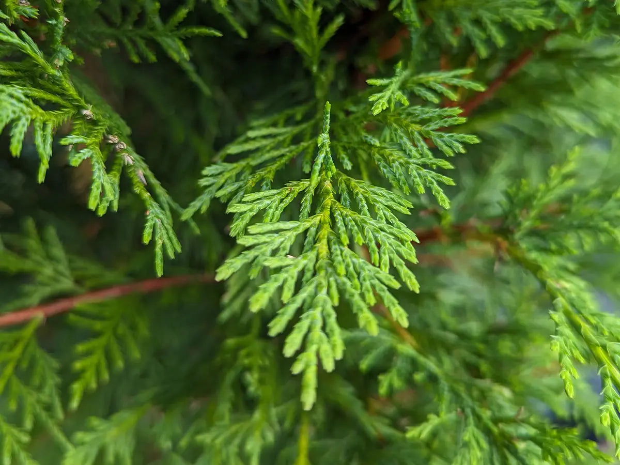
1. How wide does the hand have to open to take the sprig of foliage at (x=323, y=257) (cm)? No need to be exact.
about 5cm
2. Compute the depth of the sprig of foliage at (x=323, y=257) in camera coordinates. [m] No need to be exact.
about 0.17m
